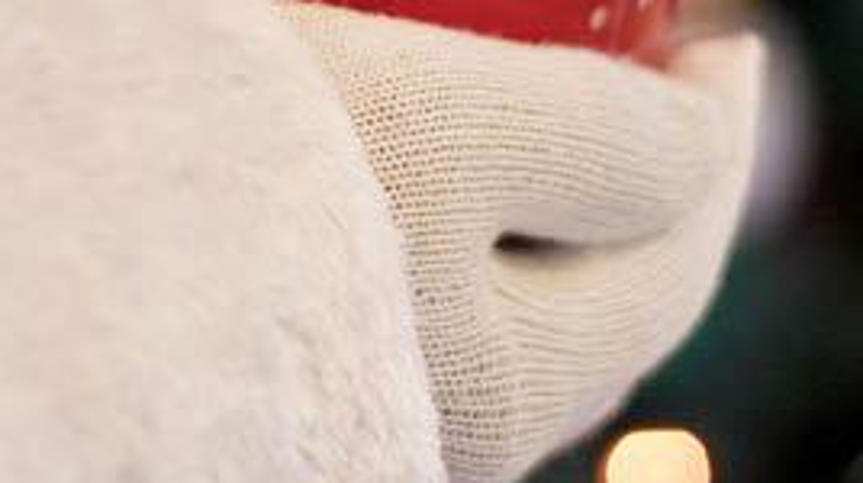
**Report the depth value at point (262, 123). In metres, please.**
~0.303 m

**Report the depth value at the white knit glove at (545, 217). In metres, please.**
~0.363 m

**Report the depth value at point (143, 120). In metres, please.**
~0.296 m

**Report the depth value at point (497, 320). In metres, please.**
~0.356 m

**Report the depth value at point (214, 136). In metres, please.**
~0.299 m

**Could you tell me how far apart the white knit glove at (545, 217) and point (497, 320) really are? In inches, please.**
~0.6 in

